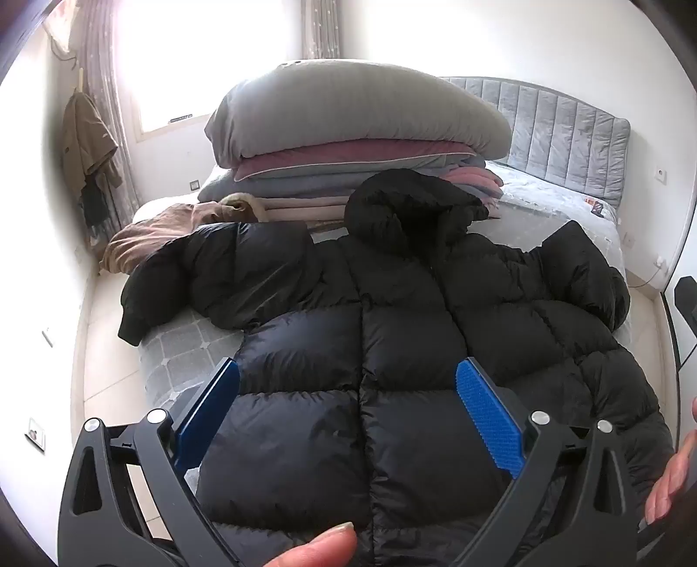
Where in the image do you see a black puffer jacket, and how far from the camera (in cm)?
<392, 332>, 30.5 cm
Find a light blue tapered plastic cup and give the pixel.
I can't see the light blue tapered plastic cup here.
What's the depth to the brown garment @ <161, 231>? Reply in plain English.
The brown garment @ <161, 231> sits about 60.4 cm away.
